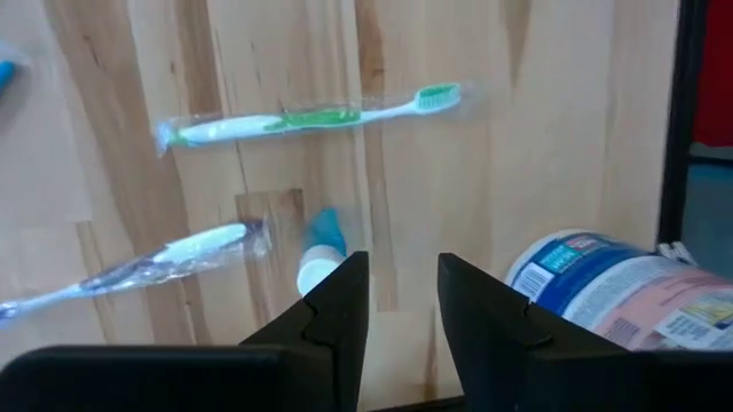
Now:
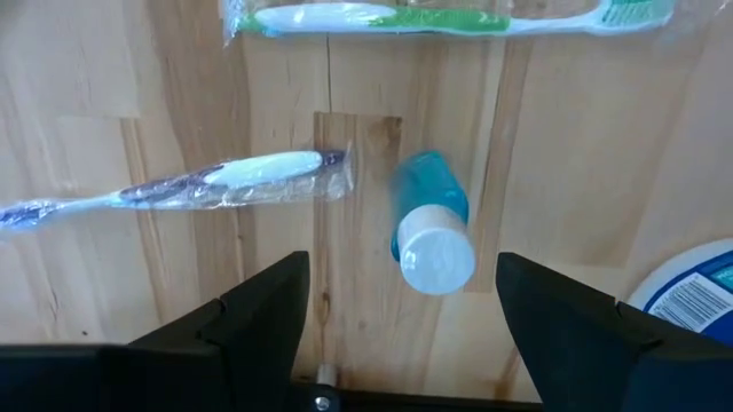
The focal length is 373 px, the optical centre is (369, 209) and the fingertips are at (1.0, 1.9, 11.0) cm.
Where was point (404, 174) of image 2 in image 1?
[310, 229]
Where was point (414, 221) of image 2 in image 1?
[305, 259]
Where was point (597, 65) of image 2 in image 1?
[427, 133]
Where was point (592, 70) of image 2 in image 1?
[425, 136]
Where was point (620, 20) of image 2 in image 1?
[430, 104]
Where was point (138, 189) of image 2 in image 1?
[95, 278]
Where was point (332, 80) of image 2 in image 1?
[245, 170]
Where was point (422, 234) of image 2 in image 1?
[306, 266]
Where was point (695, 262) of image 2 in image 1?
[532, 254]
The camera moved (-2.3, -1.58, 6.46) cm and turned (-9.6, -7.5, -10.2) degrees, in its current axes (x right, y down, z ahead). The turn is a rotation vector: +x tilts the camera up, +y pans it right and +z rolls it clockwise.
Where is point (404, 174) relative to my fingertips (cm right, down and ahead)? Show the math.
In image 1: (310, 229)
Lens distortion: small
With the camera's turn undone = (310, 229) rotated by (9.6, 7.5, 10.2) degrees = (362, 160)
Disparity in x = 362 - 404 = -42 px
Pixels from centre = 362 - 369 = -7 px
Depth = (focal length * move right - pixels from centre * move ahead) / disparity = (373 * (-2.3) - (-7) * 6.46) / (-42) = (-857.9 - (-45.22)) / (-42) = -812.68 / (-42) = 19.3 cm
Right of the camera = (x - centre x) * depth / focal length = (404 - 369) * 19.3 / 373 = 1.8 cm
Down from the camera = (y - centre y) * depth / focal length = (174 - 209) * 19.3 / 373 = -1.8 cm
From the fingertips = (right, down, depth) - fingertips = (1.8, -1.8, 19.3) - (1.0, 1.9, 11.0) = (0.8, -3.7, 8.3) cm
Between the fingers? no
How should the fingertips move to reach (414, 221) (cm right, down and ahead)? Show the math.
In image 1: (305, 259)
Lens distortion: small
With the camera's turn undone = (305, 259) rotated by (9.6, 7.5, 10.2) degrees = (352, 189)
Disparity in x = 352 - 414 = -62 px
Pixels from centre = 352 - 369 = -17 px
Depth = (focal length * move right - pixels from centre * move ahead) / disparity = (373 * (-2.3) - (-17) * 6.46) / (-62) = (-857.9 - (-109.82)) / (-62) = -748.08 / (-62) = 12.1 cm
Right of the camera = (x - centre x) * depth / focal length = (414 - 369) * 12.1 / 373 = 1.5 cm
Down from the camera = (y - centre y) * depth / focal length = (221 - 209) * 12.1 / 373 = 0.4 cm
From the fingertips = (right, down, depth) - fingertips = (1.5, 0.4, 12.1) - (1.0, 1.9, 11.0) = (0.5, -1.5, 1.1) cm
Between the fingers? no
